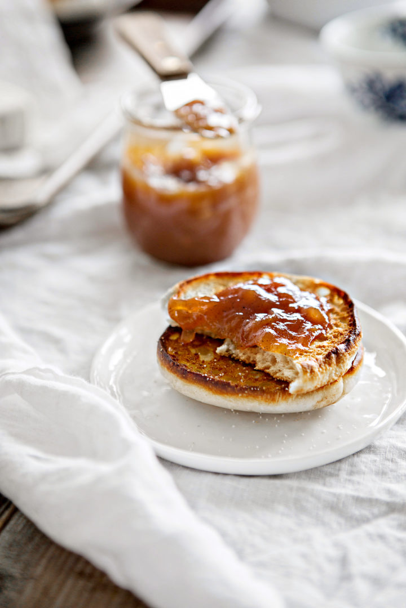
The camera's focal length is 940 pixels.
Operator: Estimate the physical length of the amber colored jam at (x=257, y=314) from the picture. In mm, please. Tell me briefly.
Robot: Best guess, 70 mm.
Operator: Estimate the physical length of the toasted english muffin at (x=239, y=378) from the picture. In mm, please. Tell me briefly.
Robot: Best guess, 78 mm.
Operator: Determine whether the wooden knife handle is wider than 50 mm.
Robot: no
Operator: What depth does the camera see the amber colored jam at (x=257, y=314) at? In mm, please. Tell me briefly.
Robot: Looks like 409 mm.
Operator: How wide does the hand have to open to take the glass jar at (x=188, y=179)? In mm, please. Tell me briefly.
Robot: Roughly 76 mm.
